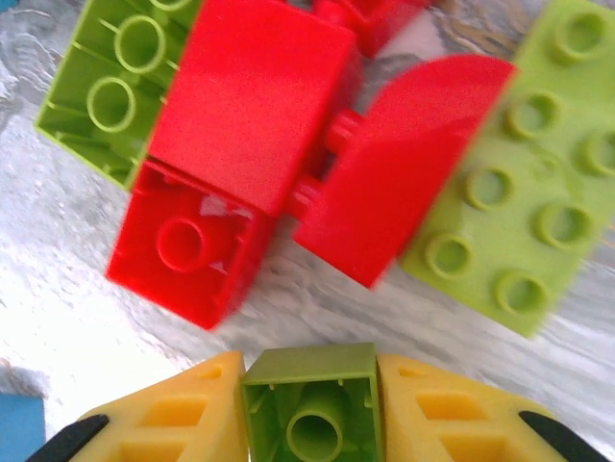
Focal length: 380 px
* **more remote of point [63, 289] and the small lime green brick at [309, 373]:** point [63, 289]
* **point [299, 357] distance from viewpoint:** 9.5 cm
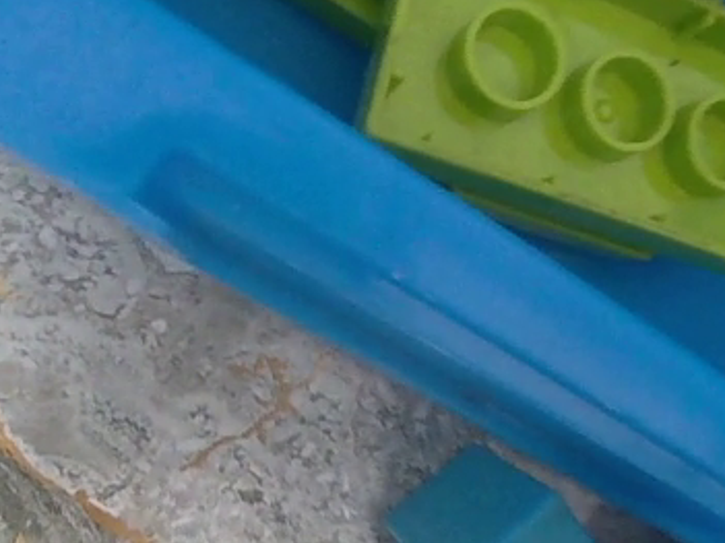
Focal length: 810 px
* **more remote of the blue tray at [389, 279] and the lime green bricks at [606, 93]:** the lime green bricks
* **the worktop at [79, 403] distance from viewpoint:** 11.5 cm
